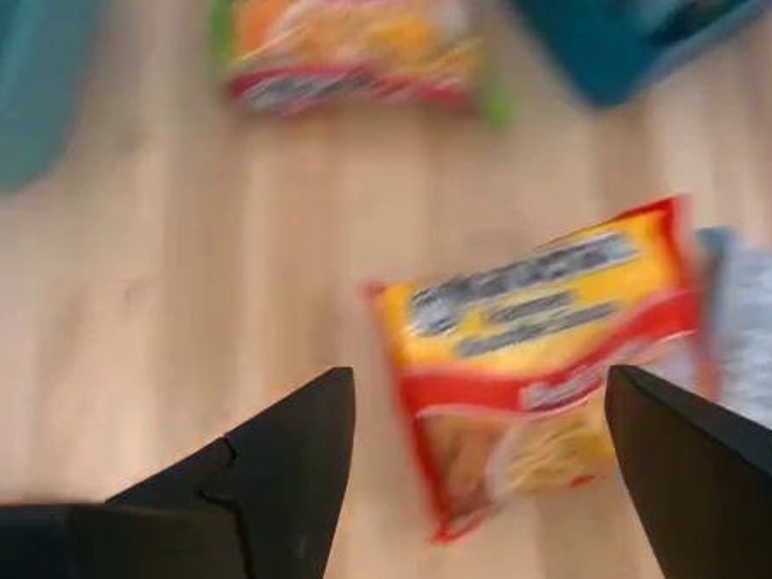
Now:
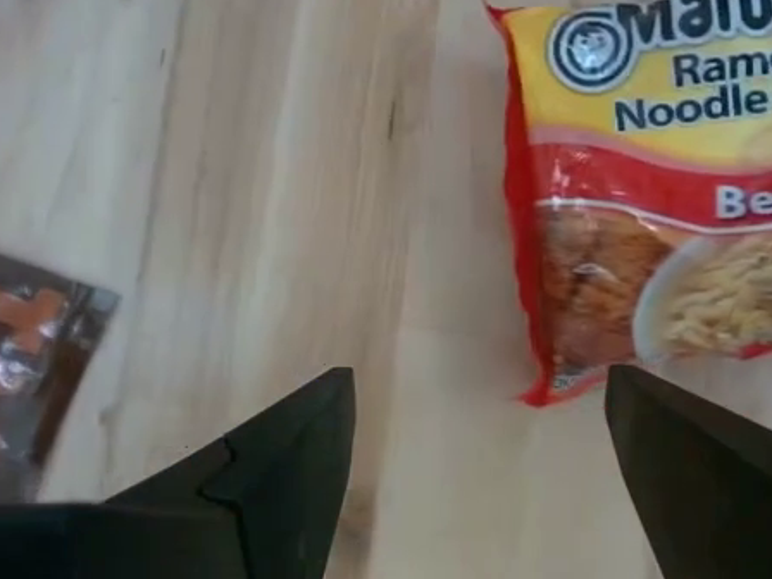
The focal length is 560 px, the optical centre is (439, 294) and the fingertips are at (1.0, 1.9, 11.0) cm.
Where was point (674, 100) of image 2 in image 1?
[489, 336]
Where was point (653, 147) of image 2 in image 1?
[482, 368]
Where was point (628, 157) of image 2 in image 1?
[467, 377]
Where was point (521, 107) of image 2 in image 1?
[397, 354]
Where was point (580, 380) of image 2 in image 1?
[470, 519]
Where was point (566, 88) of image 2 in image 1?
[422, 339]
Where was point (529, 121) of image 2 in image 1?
[404, 362]
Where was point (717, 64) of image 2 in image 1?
[512, 310]
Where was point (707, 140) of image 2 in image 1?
[513, 358]
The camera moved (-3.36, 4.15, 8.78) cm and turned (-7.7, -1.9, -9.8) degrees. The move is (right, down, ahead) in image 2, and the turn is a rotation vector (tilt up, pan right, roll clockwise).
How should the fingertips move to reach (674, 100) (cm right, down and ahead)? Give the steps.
Match in image 1: (489, 336)
Lens distortion: small
With the camera's turn undone = (489, 336) rotated by (7.7, 1.9, 9.8) degrees = (506, 271)
Disparity in y = 271 - 100 = 171 px
Pixels from centre = 271 - 294 = -23 px
Depth = (focal length · move down - pixels from centre · move ahead) / disparity = (560 · 4.15 - (-23) · 8.78) / 171 = (2324 - (-201.94)) / 171 = 2525.94 / 171 = 14.8 cm
Right of the camera = (x - centre x) · depth / focal length = (674 - 439) · 14.8 / 560 = 6.2 cm
Down from the camera = (y - centre y) · depth / focal length = (100 - 294) · 14.8 / 560 = -5.1 cm
From the fingertips = (right, down, depth) - fingertips = (6.2, -5.1, 14.8) - (1.0, 1.9, 11.0) = (5.2, -7.0, 3.8) cm
If I closed now, would that point be between the fingertips? no
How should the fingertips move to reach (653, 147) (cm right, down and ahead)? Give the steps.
Match in image 1: (482, 368)
Lens distortion: small
With the camera's turn undone = (482, 368) rotated by (7.7, 1.9, 9.8) degrees = (493, 301)
Disparity in x = 493 - 653 = -160 px
Pixels from centre = 493 - 439 = 54 px
Depth = (focal length · move right - pixels from centre · move ahead) / disparity = (560 · (-3.36) - 54 · 8.78) / (-160) = (-1881.6 - 474.12) / (-160) = -2355.72 / (-160) = 14.7 cm
Right of the camera = (x - centre x) · depth / focal length = (653 - 439) · 14.7 / 560 = 5.6 cm
Down from the camera = (y - centre y) · depth / focal length = (147 - 294) · 14.7 / 560 = -3.9 cm
From the fingertips = (right, down, depth) - fingertips = (5.6, -3.9, 14.7) - (1.0, 1.9, 11.0) = (4.6, -5.8, 3.7) cm
If I closed now, would that point be between the fingertips? no
